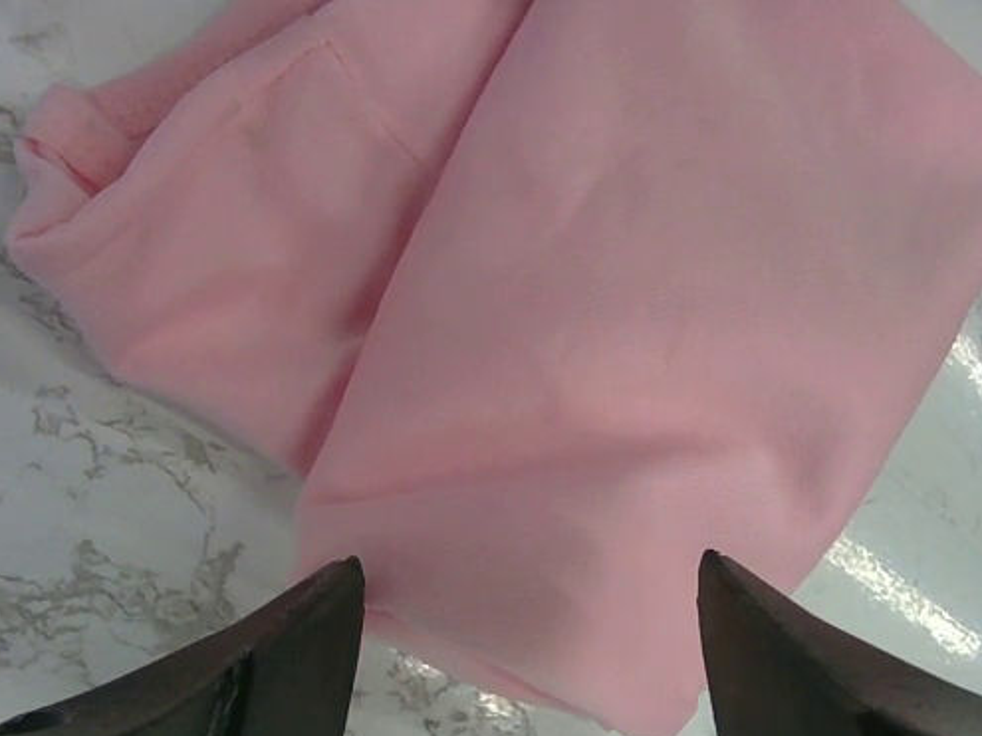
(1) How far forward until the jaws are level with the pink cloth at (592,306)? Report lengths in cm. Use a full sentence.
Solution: In the gripper's forward direction, the gap from the tips to the pink cloth at (592,306) measures 6.1 centimeters.
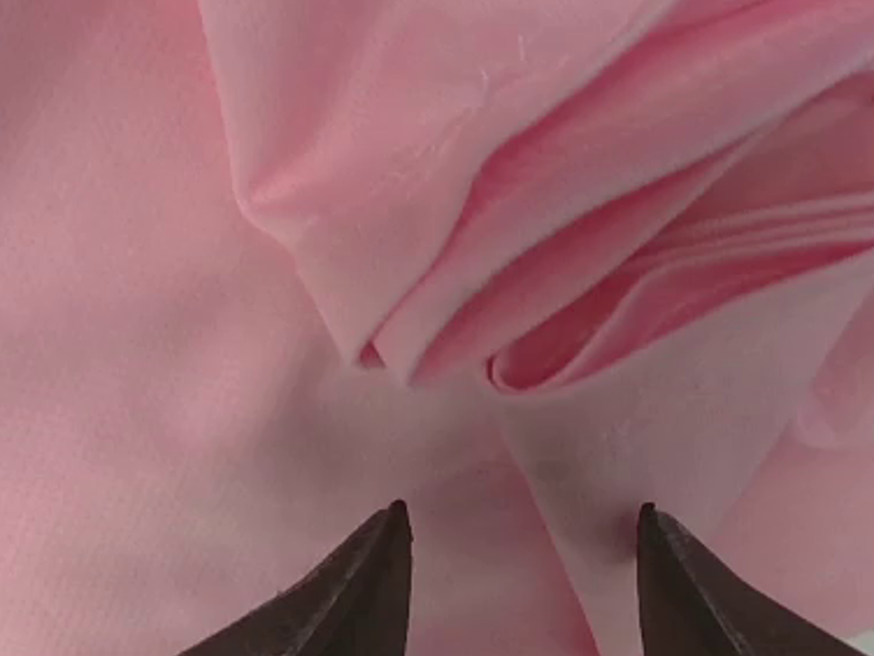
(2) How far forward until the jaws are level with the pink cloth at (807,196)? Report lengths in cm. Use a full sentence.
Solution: In the gripper's forward direction, the gap from the tips to the pink cloth at (807,196) measures 3.8 centimeters.
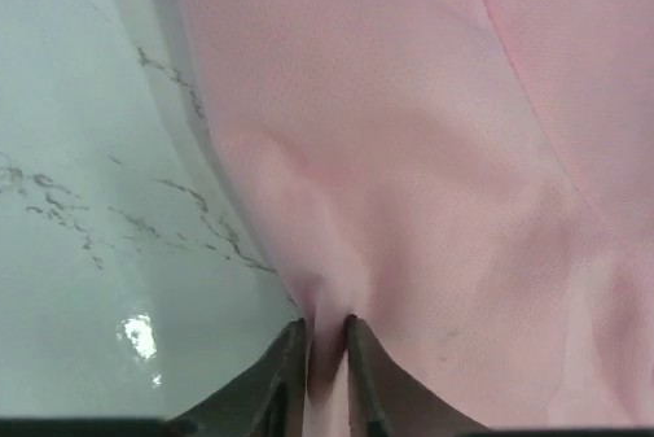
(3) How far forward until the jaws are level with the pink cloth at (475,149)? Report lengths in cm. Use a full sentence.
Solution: In the gripper's forward direction, the gap from the tips to the pink cloth at (475,149) measures 3.3 centimeters.
